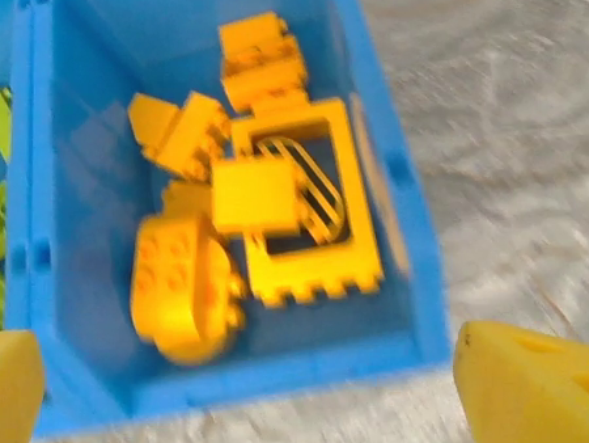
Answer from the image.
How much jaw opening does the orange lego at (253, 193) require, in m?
0.041 meters.
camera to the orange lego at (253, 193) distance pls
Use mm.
238 millimeters.
